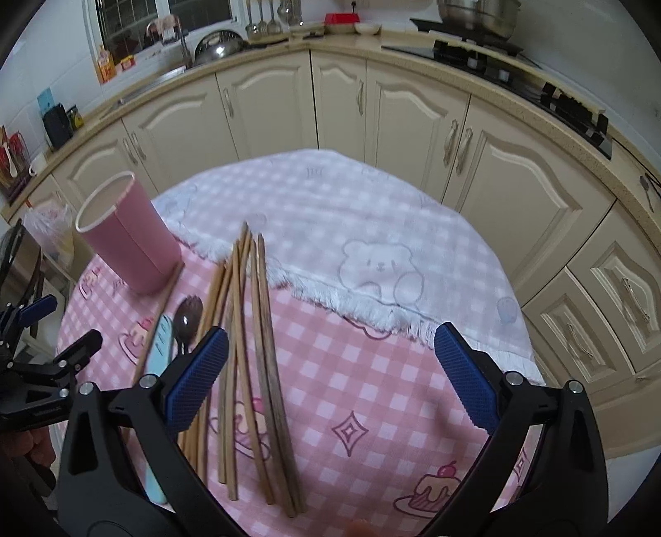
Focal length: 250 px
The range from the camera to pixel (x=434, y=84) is 52 cm.
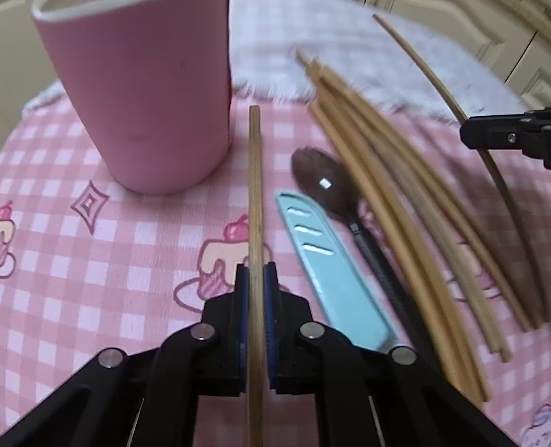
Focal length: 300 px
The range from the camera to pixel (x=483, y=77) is 25 cm.
